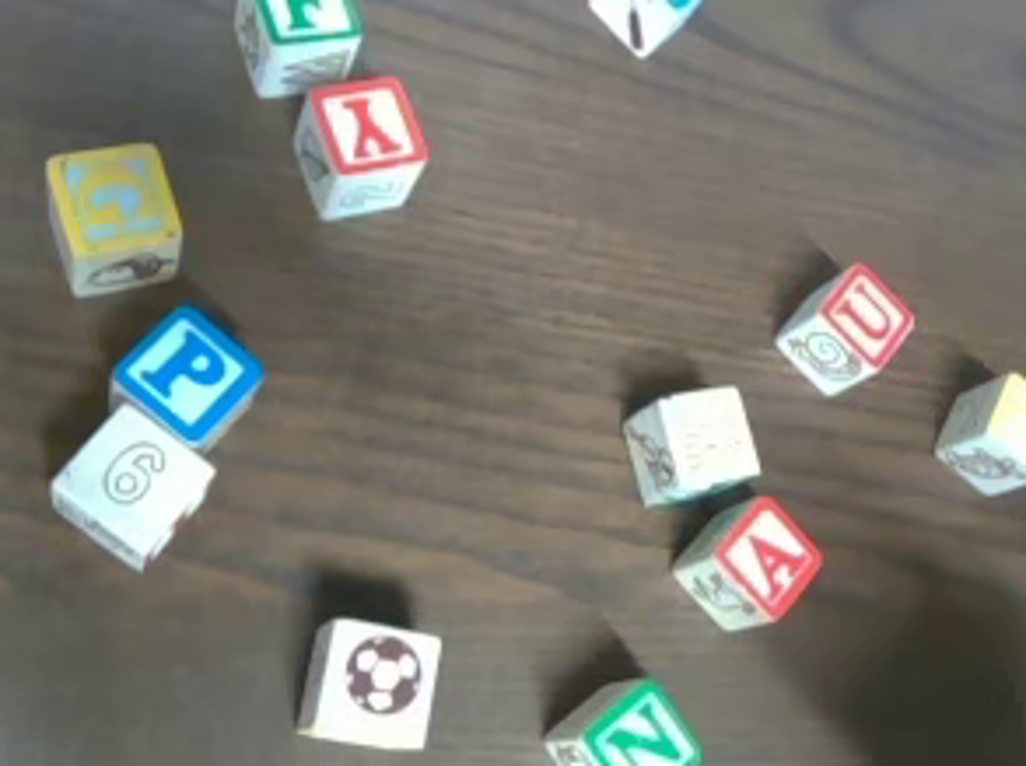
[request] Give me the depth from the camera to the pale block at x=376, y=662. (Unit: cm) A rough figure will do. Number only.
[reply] 30
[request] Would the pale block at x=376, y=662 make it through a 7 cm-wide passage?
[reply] Yep.
